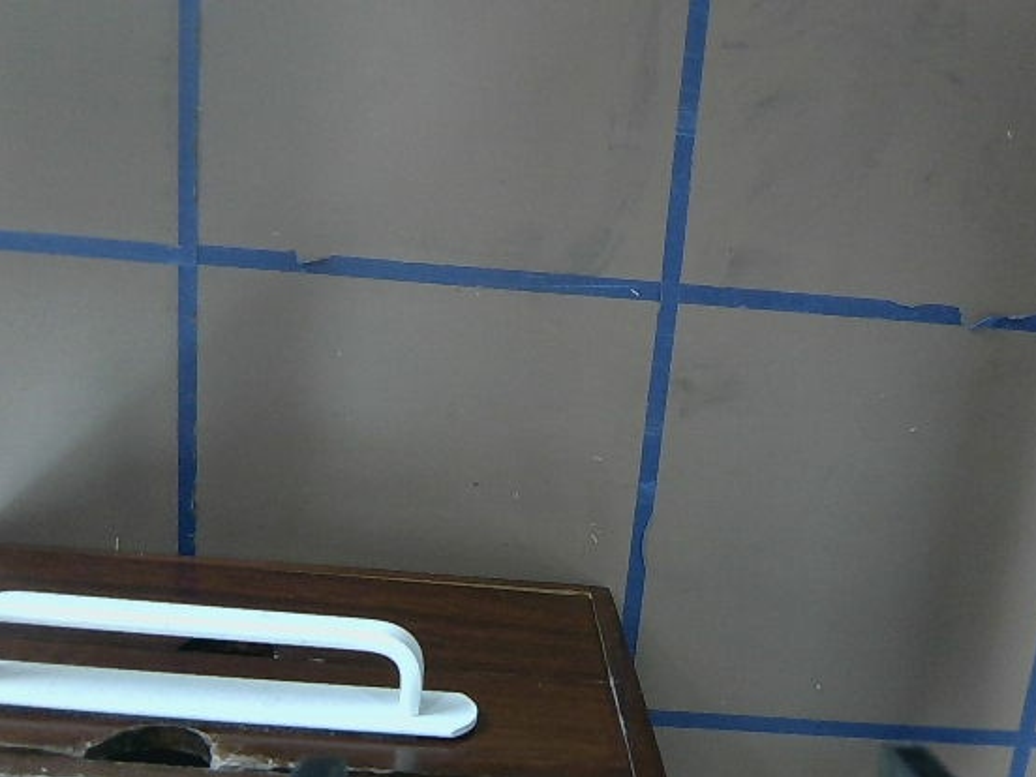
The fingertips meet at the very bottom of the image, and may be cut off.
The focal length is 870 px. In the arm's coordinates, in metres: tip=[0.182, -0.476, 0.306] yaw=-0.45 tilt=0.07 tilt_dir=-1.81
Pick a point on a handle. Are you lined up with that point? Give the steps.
Handle: at (27, 609)
Where the gripper would land: (557, 469)
Error right in the image: about -0.191 m
Error up in the image: about -0.016 m
Image right, in the arm's axes = (cos(yaw), sin(yaw)) = (cos(-0.45), sin(-0.45)) = (0.900, -0.435)
Image up, in the arm's axes = (-sin(yaw), cos(yaw)) = (0.435, 0.900)
Move = error right * image right + error up * image up = -0.191 * (0.900, -0.435) + (-0.016) * (0.435, 0.900) = (-0.179, 0.069) m
New position = tip + move = (0.182, -0.476) + (-0.179, 0.069) = (0.003, -0.407) m
Length of the move = sqrt((-0.179)^2 + 0.069^2) = 0.192 m
Lined up (within 0.02 m)? 0.192 >= 0.02, so no
